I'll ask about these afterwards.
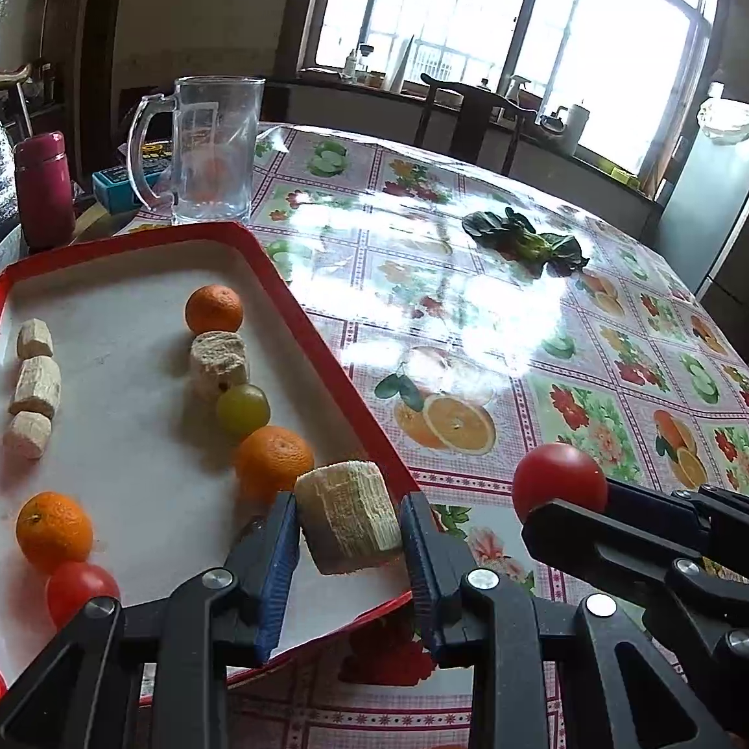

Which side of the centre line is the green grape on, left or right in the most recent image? left
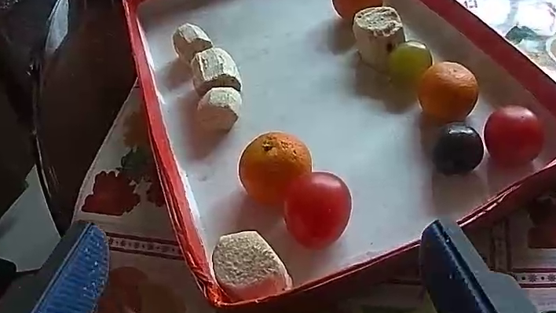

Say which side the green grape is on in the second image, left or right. right
